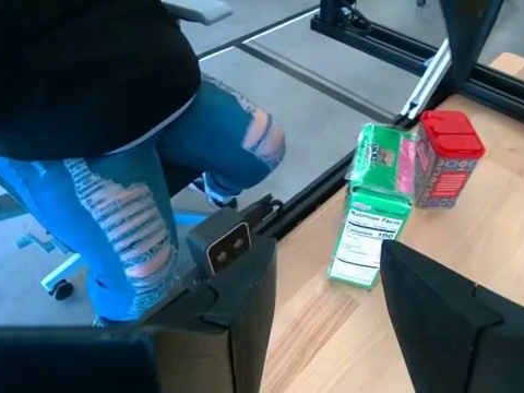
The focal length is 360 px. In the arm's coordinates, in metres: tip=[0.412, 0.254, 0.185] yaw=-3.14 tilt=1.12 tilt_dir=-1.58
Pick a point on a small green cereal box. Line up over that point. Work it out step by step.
Small green cereal box: pixel (371, 218)
Where the gripper would land: below the picture
Error right in the picture ≈ 0.039 m
Error up in the picture ≈ 0.091 m
Picture right, in the arm's axes = (cos(yaw), sin(yaw)) = (cos(-3.14), sin(-3.14)) = (-1.000, -0.002)
Picture up, in the arm's axes = (-sin(yaw), cos(yaw)) = (0.002, -1.000)
Move = error right × picture right + error up × picture up = 0.039 × (-1.000, -0.002) + 0.091 × (0.002, -1.000) = (-0.039, -0.091) m
Goal = tip + move = (0.412, 0.254) + (-0.039, -0.091) = (0.373, 0.163) m
Length of the move = √((-0.039)² + (-0.091)²) = 0.099 m
Lined up already (within 0.02 m)? 0.099 ≥ 0.02, so no
